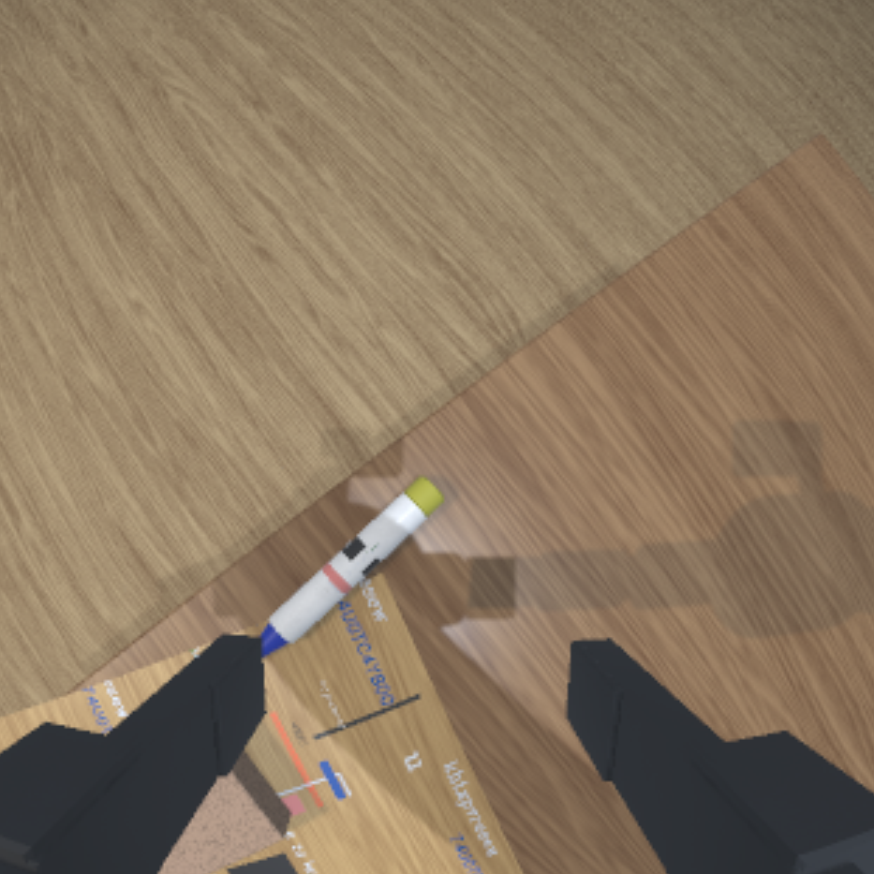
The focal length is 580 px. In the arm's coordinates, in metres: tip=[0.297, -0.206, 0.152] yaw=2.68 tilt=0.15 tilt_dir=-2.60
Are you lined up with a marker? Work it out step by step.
Marker: pixel (352, 563)
Where the gripper would land: (395, 617)
Error right in the picture ~ -0.021 m
Error up in the picture ~ 0.028 m
Picture right, in the arm's axes = (cos(yaw), sin(yaw)) = (cos(2.68), sin(2.68)) = (-0.895, 0.445)
Picture up, in the arm's axes = (-sin(yaw), cos(yaw)) = (-0.445, -0.895)
Move = error right * picture right + error up * picture up = -0.021 * (-0.895, 0.445) + 0.028 * (-0.445, -0.895) = (0.006, -0.034) m
Goal = tip + move = (0.297, -0.206) + (0.006, -0.034) = (0.303, -0.240) m
Distance to move = sqrt(0.006**2 + (-0.034)**2) = 0.035 m
Lined up (within 0.02 m)? 0.035 >= 0.02, so no
